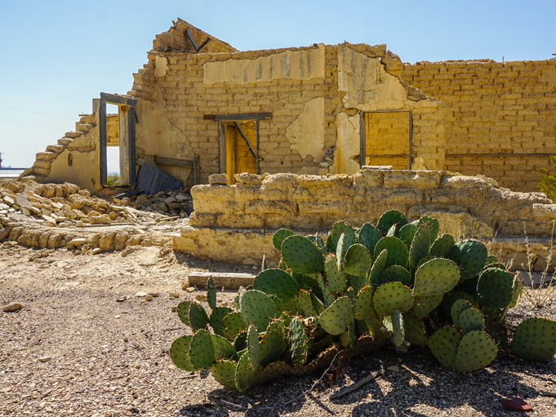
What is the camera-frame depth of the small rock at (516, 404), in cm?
194.1
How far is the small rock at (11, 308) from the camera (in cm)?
400.4
